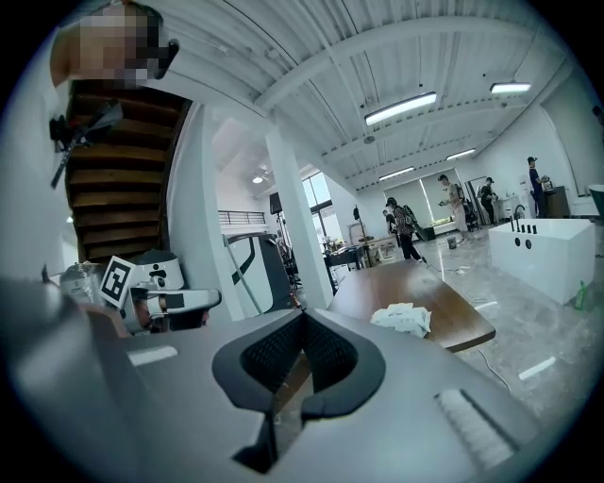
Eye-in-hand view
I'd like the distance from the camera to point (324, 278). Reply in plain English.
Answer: Estimated at 4.9 ft.
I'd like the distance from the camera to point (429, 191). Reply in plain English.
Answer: Estimated at 12.7 ft.
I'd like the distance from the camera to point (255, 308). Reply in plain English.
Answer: Estimated at 4.1 ft.
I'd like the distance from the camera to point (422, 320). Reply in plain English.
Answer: Estimated at 1.0 ft.
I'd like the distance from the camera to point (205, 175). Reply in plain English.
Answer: Estimated at 2.9 ft.
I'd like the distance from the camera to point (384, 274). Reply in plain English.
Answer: Estimated at 3.0 ft.
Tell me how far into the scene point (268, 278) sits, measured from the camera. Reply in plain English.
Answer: About 4.8 ft.
